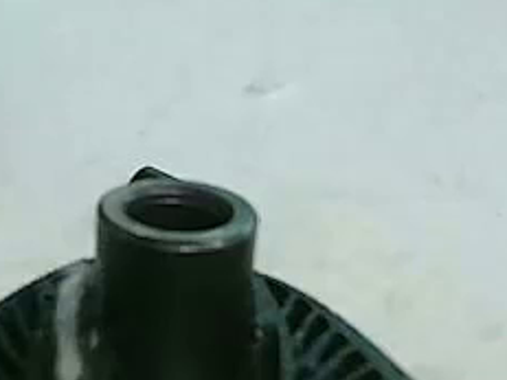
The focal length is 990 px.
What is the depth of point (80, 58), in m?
0.364
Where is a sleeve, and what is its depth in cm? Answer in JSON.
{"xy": [174, 330], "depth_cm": 12.2}
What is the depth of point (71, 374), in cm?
12.4
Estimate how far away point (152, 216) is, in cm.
13.4
